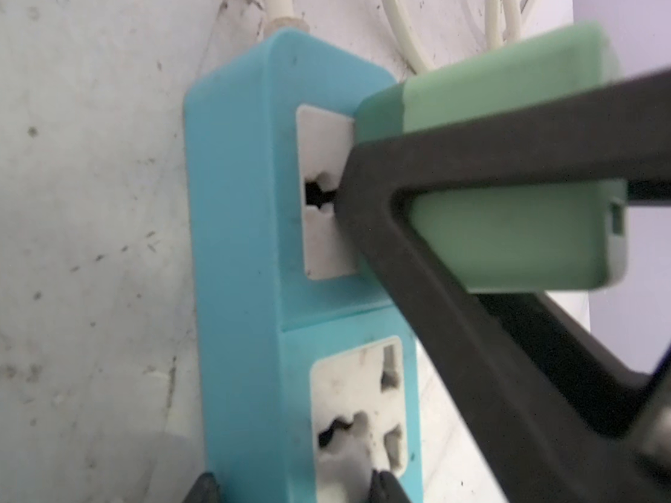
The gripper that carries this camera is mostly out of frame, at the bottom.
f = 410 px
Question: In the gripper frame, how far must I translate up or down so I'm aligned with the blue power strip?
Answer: It's 4 centimetres up.

